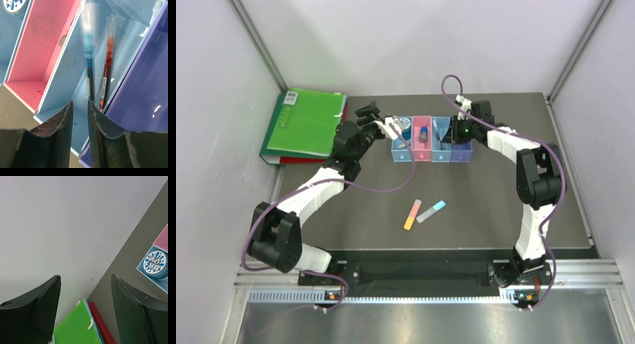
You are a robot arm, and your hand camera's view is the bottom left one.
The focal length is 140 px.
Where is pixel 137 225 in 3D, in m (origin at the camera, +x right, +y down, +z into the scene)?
(0.209, -0.135, 0.532)

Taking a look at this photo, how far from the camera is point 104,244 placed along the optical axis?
0.532 meters

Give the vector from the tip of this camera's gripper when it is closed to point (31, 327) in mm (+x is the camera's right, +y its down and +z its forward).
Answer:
(-29, 16, -78)

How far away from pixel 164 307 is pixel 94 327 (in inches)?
16.86

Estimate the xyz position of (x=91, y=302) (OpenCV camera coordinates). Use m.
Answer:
(0.033, 0.175, 0.566)

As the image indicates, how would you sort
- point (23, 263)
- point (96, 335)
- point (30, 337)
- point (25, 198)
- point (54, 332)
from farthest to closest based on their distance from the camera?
1. point (54, 332)
2. point (23, 263)
3. point (96, 335)
4. point (25, 198)
5. point (30, 337)

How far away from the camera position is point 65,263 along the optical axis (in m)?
0.514

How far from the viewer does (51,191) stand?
40.1 cm

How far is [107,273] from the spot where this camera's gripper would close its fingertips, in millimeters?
432

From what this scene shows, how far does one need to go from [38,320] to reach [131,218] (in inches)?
20.51

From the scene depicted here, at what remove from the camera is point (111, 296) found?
49.7cm

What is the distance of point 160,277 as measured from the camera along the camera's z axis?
1.023 feet

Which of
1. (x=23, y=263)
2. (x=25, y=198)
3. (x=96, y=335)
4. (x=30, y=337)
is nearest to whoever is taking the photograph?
(x=30, y=337)

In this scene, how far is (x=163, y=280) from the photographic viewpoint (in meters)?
0.323

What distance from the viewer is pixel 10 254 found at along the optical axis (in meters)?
0.441

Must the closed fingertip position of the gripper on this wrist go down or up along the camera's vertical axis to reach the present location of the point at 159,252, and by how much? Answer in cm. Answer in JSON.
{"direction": "up", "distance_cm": 3.8}

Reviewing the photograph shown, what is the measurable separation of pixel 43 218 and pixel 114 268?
0.318 m

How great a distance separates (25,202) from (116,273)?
1.275 feet

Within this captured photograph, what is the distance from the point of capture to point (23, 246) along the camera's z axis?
0.442 m

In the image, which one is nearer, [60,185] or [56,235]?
[60,185]

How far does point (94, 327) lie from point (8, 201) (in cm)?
45.9

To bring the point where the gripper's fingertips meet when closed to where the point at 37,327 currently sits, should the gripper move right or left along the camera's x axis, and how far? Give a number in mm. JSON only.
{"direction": "left", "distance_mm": 29}

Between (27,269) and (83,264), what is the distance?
0.686 feet

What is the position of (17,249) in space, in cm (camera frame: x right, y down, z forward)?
(-21.6, -3.3, 44.1)

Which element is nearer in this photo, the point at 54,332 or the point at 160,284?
the point at 160,284

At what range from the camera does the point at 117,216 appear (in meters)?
0.498

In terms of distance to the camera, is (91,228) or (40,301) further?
(91,228)
